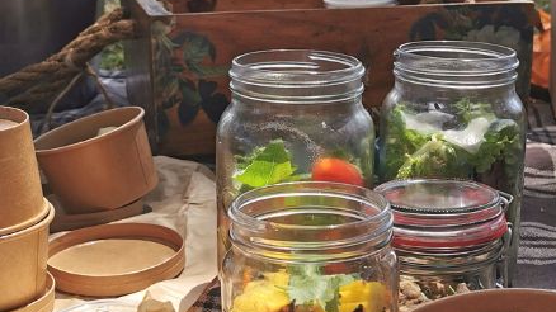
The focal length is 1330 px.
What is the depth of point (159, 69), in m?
1.19
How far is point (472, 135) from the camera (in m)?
0.87
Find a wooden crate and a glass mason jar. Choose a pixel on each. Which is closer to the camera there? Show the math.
Wooden crate: at (291, 19), depth ≈ 120.8 cm
Glass mason jar: at (305, 288), depth ≈ 70.2 cm
Depths: 70.2 < 120.8
Answer: glass mason jar
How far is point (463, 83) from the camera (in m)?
0.88
